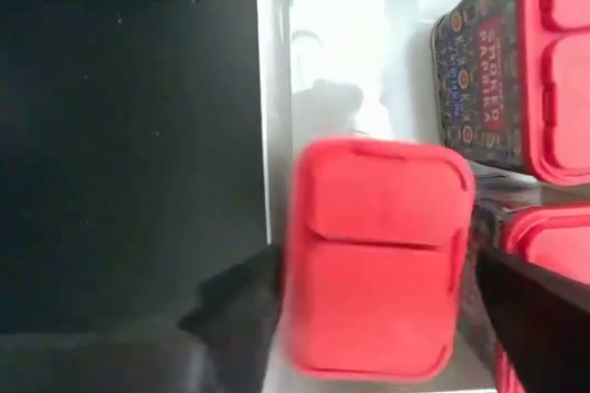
> Find the offset of the red box at pixel (373, 258) from the fingertip point, expressed in the gripper frame. Use centimetres.
left by 0.3 / up by 0.8 / back by 1.2
